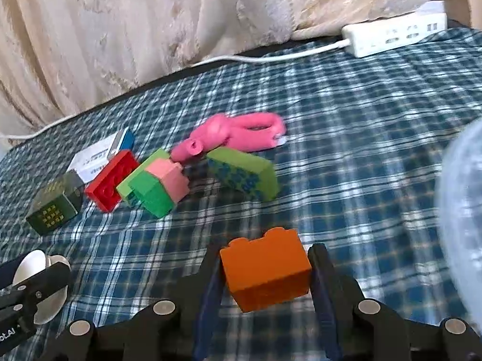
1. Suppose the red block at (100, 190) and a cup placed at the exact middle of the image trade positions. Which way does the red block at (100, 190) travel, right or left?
right
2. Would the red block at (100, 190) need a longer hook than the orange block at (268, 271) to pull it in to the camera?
yes
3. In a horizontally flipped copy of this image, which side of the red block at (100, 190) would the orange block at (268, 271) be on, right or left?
left
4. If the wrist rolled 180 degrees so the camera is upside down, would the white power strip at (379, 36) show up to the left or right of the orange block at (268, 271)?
left
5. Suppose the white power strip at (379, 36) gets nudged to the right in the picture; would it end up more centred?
no
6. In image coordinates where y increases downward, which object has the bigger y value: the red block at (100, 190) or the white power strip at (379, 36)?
the red block
